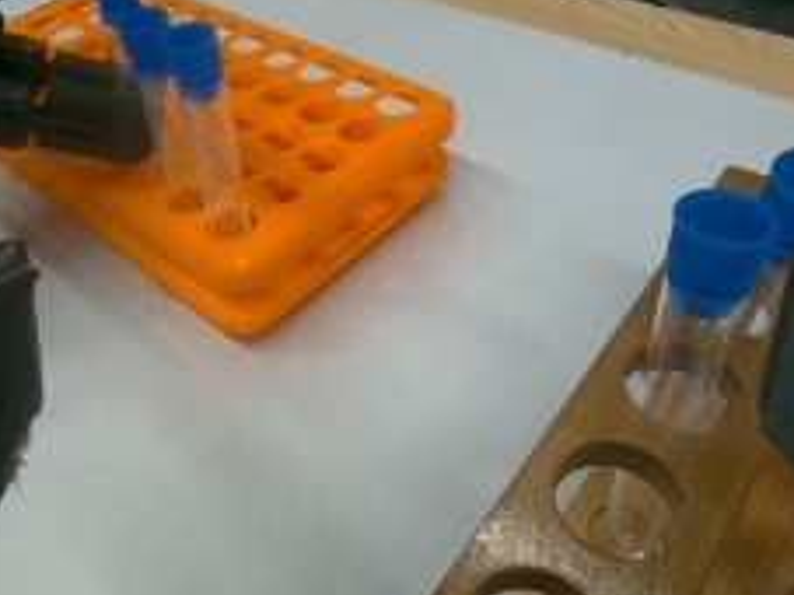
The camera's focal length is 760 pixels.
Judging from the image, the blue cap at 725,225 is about 0.021 meters long.
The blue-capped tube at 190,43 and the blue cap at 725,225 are 0.147 meters apart.
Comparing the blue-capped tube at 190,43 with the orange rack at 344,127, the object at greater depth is the orange rack.
